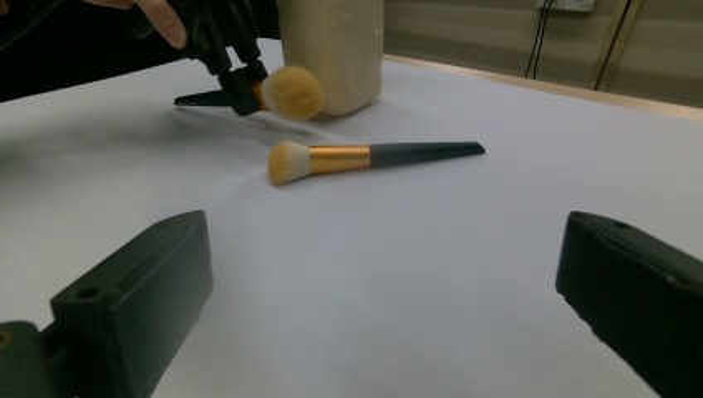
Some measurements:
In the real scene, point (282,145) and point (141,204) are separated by 10.9 centimeters, point to point.
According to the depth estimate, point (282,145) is 26.3 centimeters from the camera.
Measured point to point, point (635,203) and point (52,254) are 37.1 centimeters apart.
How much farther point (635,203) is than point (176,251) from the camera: 16.2 centimeters.
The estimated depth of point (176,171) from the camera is 29.0 centimeters.
